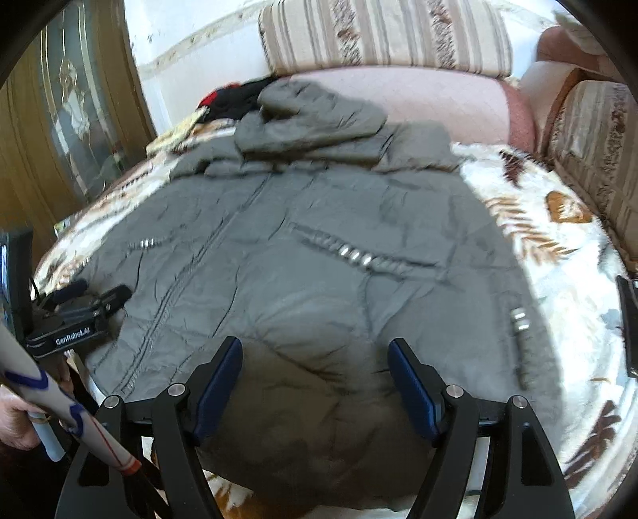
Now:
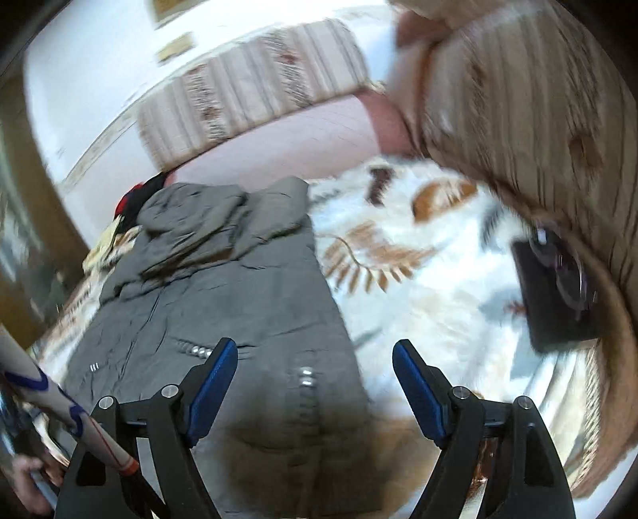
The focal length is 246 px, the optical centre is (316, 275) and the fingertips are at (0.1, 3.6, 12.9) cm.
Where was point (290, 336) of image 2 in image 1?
[487, 272]
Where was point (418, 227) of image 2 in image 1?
[552, 224]
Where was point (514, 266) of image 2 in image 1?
[618, 296]
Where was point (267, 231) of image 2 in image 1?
[424, 159]
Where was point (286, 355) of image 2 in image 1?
[490, 292]
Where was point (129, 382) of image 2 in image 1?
[214, 269]
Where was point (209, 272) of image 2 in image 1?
[345, 174]
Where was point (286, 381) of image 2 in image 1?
[497, 318]
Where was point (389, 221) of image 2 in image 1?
[529, 206]
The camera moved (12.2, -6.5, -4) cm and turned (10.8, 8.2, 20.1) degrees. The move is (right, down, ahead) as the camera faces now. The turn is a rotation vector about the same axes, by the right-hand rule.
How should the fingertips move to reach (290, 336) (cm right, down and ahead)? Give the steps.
In image 1: (487, 272)
Lens distortion: too large to triangulate
Estimated depth ~ 20.9 cm
Right of the camera ~ -2.2 cm
Down from the camera ~ 5.4 cm
From the fingertips = (right, down, depth) - fingertips = (-2.2, 5.4, 20.9) - (0.1, 3.6, 12.9) = (-2.3, 1.8, 8.0) cm
Between the fingers? no
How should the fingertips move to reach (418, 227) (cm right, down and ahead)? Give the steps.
In image 1: (552, 224)
Lens distortion: too large to triangulate
Estimated depth ~ 31.6 cm
Right of the camera ~ 14.2 cm
Down from the camera ~ -6.6 cm
From the fingertips = (right, down, depth) - fingertips = (14.2, -6.6, 31.6) - (0.1, 3.6, 12.9) = (14.1, -10.2, 18.7) cm
Between the fingers? no
